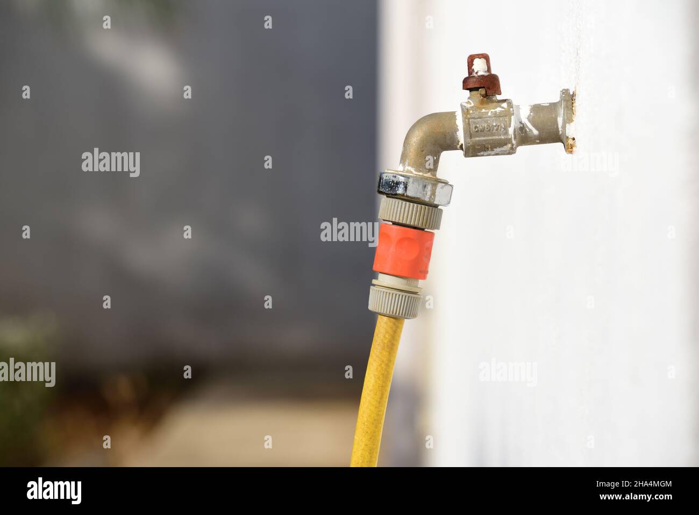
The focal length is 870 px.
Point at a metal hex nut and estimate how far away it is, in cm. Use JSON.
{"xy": [414, 188], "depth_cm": 53.6}
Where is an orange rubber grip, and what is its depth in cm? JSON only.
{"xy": [403, 251], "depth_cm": 52.6}
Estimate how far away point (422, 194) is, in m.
0.537
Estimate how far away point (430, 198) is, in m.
0.539
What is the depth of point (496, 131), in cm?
55.0
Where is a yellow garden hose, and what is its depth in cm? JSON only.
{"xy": [376, 392], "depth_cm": 52.7}
